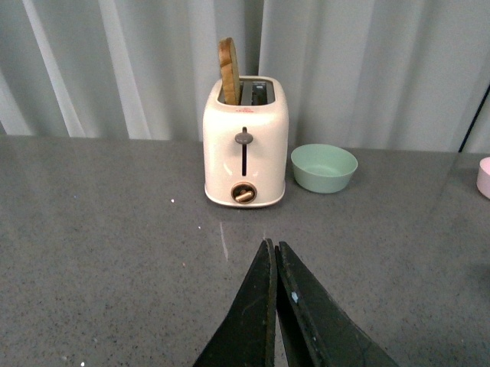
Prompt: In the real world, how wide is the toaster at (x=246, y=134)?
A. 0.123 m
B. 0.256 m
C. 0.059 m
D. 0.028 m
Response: A

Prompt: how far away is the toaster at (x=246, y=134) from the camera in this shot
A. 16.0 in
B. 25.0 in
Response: A

